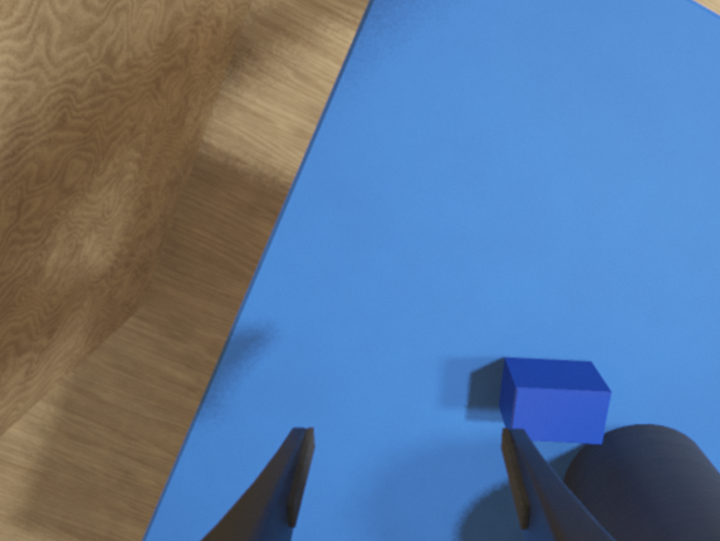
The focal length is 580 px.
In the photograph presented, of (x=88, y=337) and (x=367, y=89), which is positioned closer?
(x=367, y=89)

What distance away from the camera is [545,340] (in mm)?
273

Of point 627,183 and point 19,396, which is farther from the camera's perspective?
point 19,396

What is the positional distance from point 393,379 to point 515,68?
0.503 feet

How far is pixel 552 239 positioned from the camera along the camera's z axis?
0.841ft

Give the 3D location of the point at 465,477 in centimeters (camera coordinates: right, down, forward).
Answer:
(5.6, 10.9, 30.1)

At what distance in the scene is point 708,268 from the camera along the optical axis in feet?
0.839

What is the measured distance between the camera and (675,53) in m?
0.228

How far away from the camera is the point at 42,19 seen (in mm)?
506

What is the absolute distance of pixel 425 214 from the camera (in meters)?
0.257

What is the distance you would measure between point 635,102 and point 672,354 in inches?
4.79

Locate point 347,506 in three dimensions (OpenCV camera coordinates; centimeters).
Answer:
(-0.6, 12.7, 31.1)

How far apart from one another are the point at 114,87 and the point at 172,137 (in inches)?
10.95

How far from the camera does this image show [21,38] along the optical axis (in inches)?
19.38

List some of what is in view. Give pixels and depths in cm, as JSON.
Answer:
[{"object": "mug", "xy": [694, 525], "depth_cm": 22.0}, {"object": "block", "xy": [554, 399], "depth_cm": 24.9}]

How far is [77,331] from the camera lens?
94.1cm

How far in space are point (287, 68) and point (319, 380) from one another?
916 millimetres
